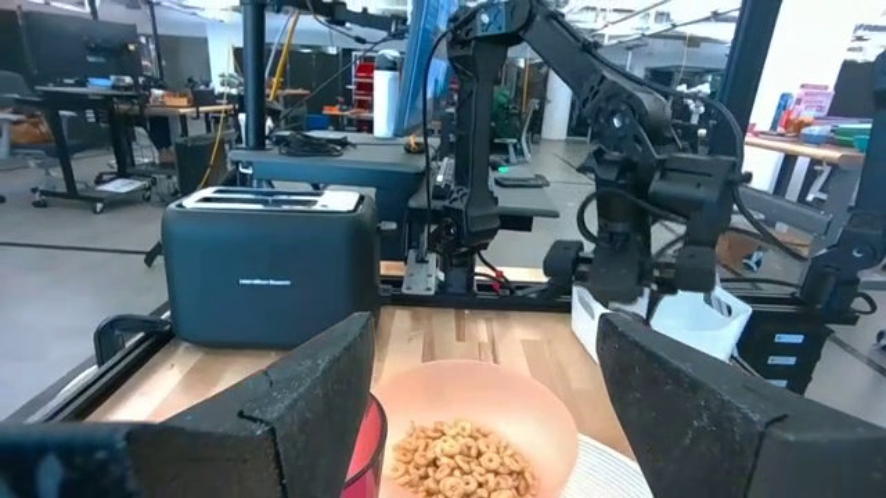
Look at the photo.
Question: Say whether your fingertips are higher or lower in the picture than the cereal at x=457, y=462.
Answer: Higher

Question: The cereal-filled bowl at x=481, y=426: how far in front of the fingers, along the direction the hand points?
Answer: 9.6 inches

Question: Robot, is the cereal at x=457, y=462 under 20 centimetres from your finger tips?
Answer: No

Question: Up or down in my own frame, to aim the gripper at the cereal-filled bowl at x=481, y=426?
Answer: Down

